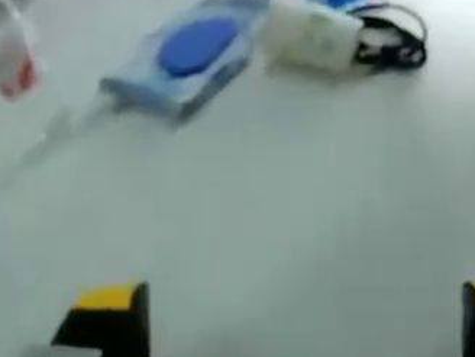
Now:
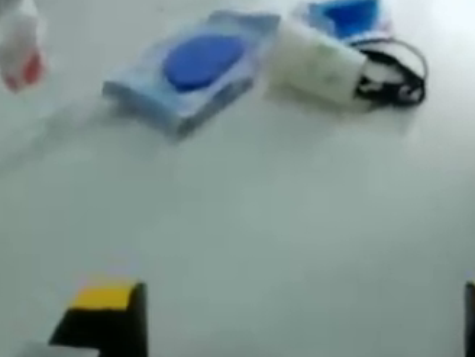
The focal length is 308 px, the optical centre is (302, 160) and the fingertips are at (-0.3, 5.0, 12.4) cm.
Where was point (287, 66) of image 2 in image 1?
[283, 39]
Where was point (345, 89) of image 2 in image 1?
[343, 56]
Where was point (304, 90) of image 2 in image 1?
[302, 62]
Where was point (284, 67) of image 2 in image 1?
[280, 41]
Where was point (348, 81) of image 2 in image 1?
[346, 48]
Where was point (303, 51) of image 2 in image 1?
[297, 23]
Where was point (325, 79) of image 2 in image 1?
[322, 48]
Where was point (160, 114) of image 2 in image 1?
[158, 103]
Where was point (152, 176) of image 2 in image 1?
[156, 164]
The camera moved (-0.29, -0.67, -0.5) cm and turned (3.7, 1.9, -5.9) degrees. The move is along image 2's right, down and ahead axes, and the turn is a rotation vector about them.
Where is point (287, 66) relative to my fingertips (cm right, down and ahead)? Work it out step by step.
Same point in image 1: (283, 39)
Lens distortion: small
Corrected for the turn = (283, 39) rotated by (-3.7, -1.9, 5.9) degrees = (285, 59)
Parallax in y = 59 - 66 = -7 px, too small to triangulate
Depth by eye ≈ 26.7 cm
Right of the camera ≈ -1.3 cm
Down from the camera ≈ -8.4 cm
From the fingertips = (right, down, depth) - fingertips = (-1.3, -8.4, 26.7) - (-0.3, 5.0, 12.4) = (-1.0, -13.4, 14.3) cm
Between the fingers? no
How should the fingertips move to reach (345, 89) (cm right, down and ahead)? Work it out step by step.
Same point in image 1: (343, 56)
Lens distortion: small
Corrected for the turn = (343, 56) rotated by (-3.7, -1.9, 5.9) degrees = (341, 82)
Parallax in y = 82 - 89 = -7 px, too small to triangulate
Depth by eye ≈ 26.5 cm
Right of the camera = (x - centre x) × depth / focal length = (345 - 302) × 26.5 / 308 = 3.7 cm
Down from the camera = (y - centre y) × depth / focal length = (89 - 160) × 26.5 / 308 = -6.1 cm
From the fingertips = (right, down, depth) - fingertips = (3.7, -6.1, 26.5) - (-0.3, 5.0, 12.4) = (4.0, -11.1, 14.1) cm
Between the fingers? no
